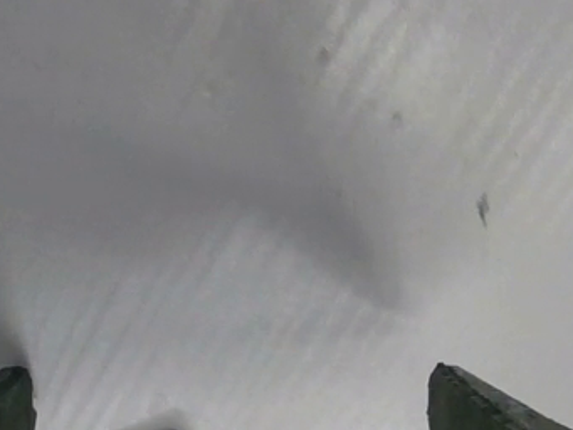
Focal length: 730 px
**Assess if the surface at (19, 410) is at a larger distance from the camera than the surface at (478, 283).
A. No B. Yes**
A.

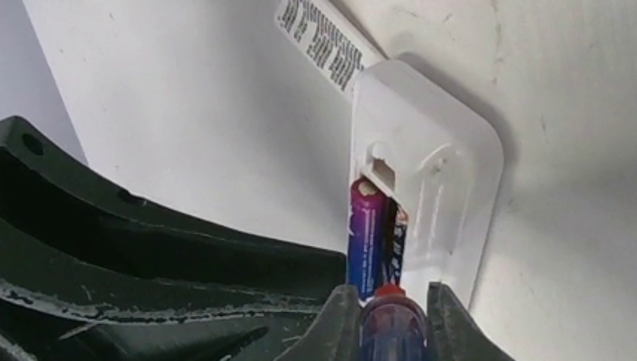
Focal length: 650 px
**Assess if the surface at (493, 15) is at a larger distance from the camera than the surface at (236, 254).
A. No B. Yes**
A.

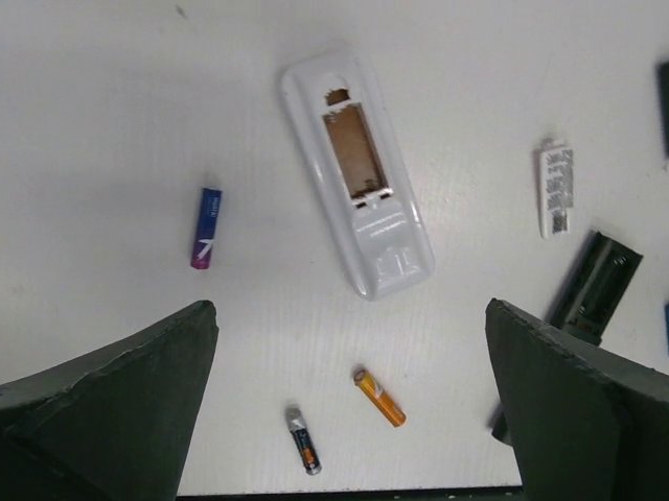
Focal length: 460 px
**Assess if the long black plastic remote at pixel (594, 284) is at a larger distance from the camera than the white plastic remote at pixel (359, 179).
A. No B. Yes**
B.

